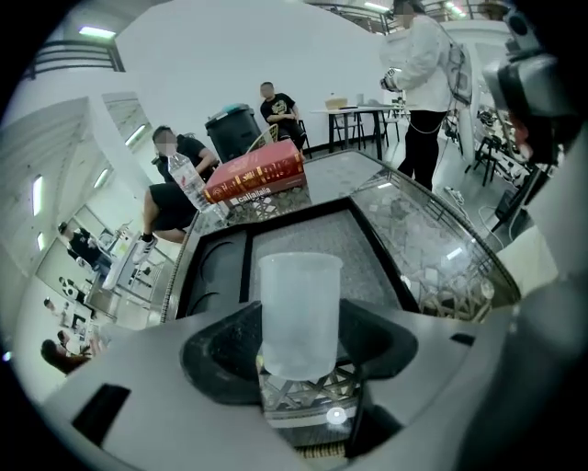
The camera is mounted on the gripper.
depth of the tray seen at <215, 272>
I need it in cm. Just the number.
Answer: 20.2
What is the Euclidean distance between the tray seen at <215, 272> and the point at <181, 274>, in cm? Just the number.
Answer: 13.9
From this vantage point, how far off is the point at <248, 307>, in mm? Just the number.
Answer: 74
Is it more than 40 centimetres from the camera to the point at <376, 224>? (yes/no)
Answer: No
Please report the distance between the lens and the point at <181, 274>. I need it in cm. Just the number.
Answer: 25.3
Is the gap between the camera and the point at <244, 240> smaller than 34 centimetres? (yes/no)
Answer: Yes
